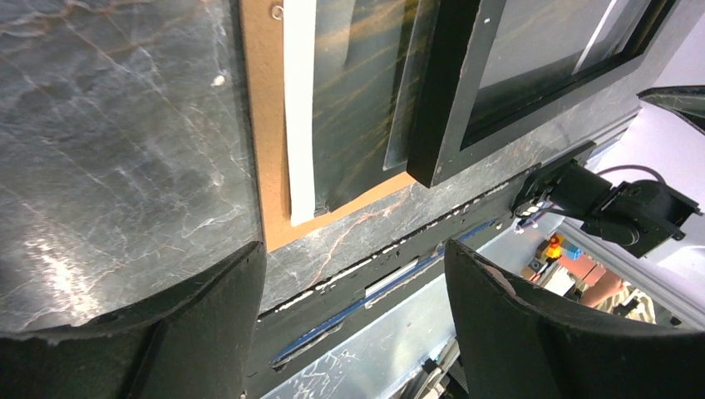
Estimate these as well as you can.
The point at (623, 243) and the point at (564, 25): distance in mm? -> 301 millimetres
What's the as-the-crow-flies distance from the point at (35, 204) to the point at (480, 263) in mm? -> 138 millimetres
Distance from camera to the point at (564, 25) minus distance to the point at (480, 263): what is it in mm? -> 147 millimetres
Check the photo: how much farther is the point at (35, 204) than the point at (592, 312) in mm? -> 35 millimetres
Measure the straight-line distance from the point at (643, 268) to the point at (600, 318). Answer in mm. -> 839 millimetres
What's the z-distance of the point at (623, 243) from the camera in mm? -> 428 millimetres
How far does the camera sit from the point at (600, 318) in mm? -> 69 millimetres
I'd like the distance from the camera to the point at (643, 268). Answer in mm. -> 714 millimetres
